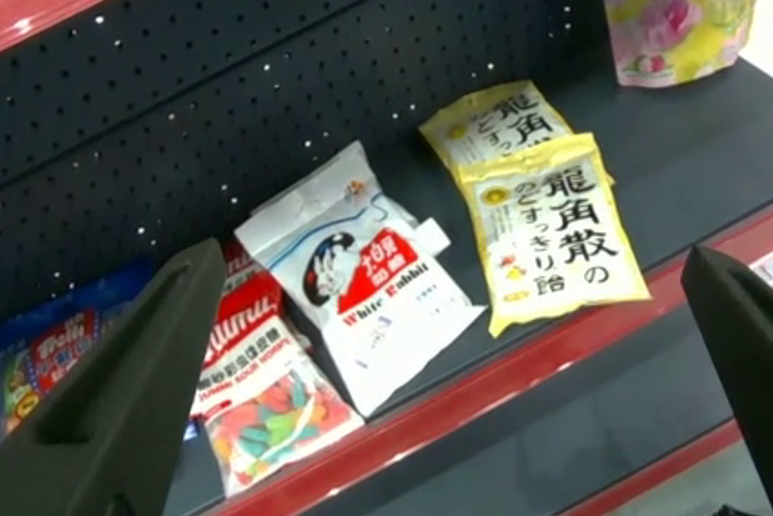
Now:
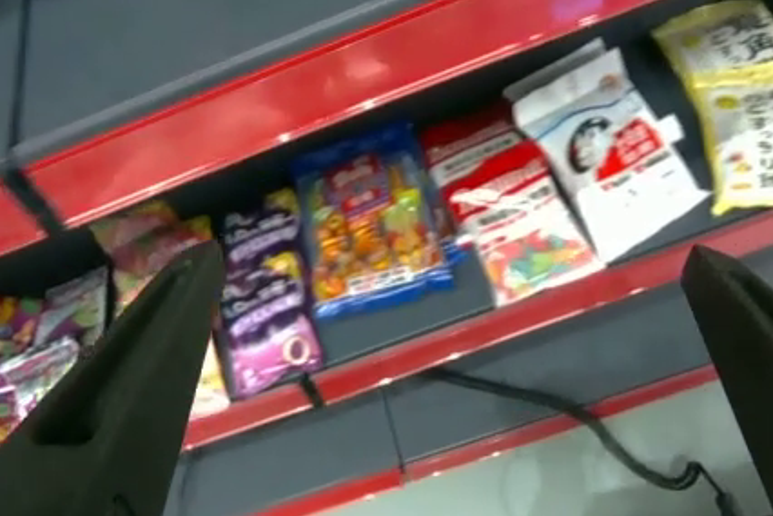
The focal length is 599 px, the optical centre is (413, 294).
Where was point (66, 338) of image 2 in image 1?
out of view
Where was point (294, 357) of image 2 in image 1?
out of view
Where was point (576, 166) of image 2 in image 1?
[313, 297]
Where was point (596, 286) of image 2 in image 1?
[351, 452]
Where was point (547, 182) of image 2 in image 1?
[275, 323]
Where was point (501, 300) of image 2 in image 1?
[232, 488]
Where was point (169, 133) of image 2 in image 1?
out of view
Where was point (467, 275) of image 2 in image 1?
[192, 456]
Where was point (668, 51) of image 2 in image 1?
[436, 146]
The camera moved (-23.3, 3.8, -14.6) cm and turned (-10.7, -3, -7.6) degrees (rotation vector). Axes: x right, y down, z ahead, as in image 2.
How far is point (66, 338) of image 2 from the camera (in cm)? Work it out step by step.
Match in image 1: out of view, so can't triangulate
Estimated depth ≈ 74.3 cm
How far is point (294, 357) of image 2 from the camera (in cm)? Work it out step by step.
Match in image 1: out of view, so can't triangulate
Estimated depth ≈ 68.4 cm
